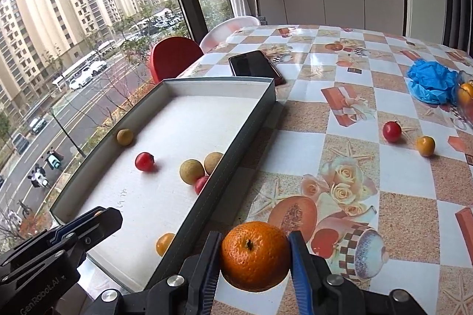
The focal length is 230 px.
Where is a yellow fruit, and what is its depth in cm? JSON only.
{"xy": [191, 169], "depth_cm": 21.1}
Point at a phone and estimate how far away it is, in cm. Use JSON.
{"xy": [252, 63], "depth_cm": 38.4}
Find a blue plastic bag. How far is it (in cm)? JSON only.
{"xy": [434, 85], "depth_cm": 24.0}
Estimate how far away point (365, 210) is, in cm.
18.0
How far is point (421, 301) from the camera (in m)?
0.119
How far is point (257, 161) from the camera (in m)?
0.238
